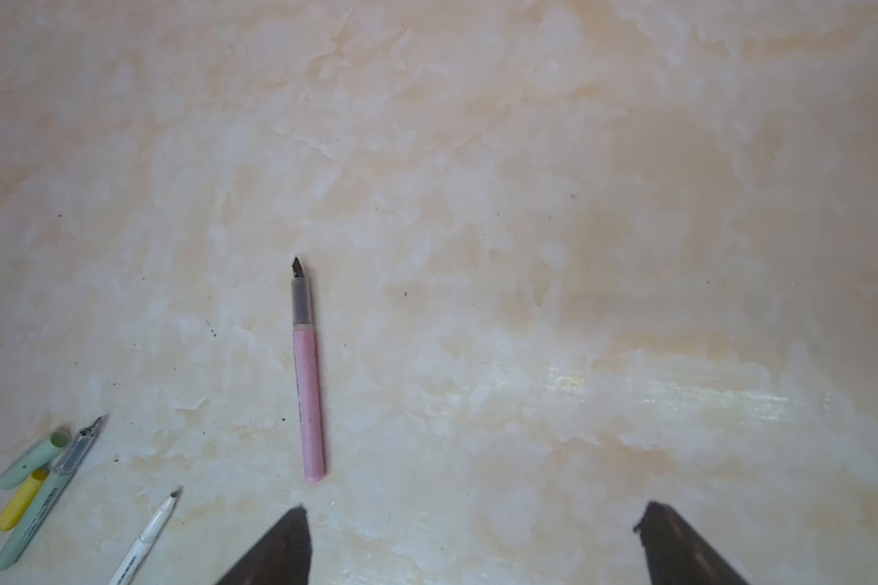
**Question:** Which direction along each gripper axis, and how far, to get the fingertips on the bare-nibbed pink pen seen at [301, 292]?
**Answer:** 10.3 cm left, 2.9 cm down, 16.6 cm forward

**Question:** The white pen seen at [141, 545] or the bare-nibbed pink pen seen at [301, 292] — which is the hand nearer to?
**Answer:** The bare-nibbed pink pen

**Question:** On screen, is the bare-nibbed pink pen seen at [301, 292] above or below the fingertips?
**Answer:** Above

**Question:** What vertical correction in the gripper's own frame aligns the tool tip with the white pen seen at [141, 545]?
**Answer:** 16.2 cm down

